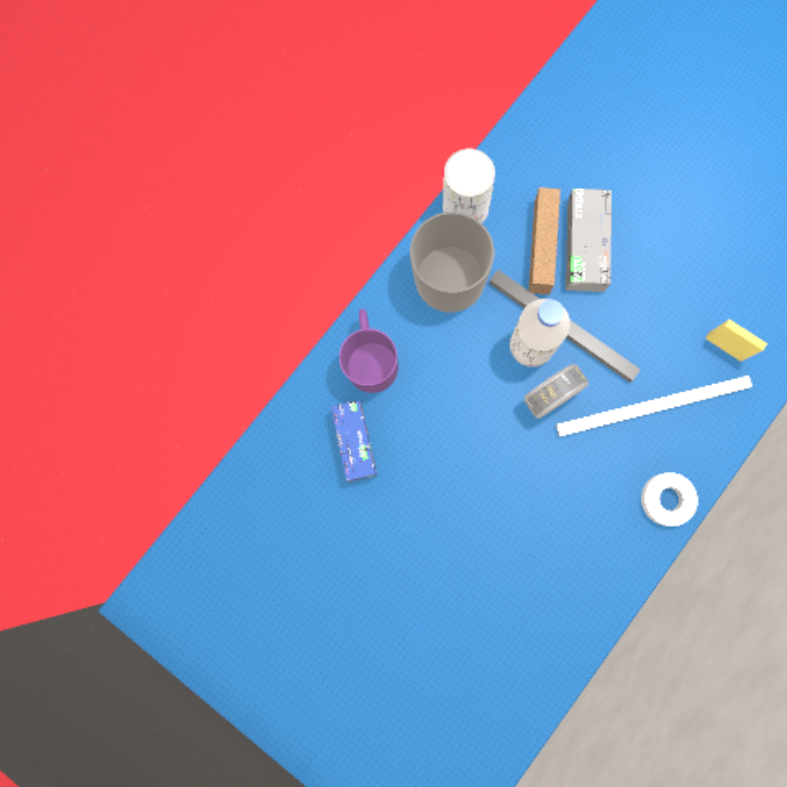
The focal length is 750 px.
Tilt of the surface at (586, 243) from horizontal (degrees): 0
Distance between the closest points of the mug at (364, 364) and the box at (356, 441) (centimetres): 1.6
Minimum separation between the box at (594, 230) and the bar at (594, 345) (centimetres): 3.7
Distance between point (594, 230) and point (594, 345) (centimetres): 15.9
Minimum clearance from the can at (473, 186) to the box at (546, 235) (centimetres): 6.5
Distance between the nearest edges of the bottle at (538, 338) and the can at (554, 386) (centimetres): 2.6
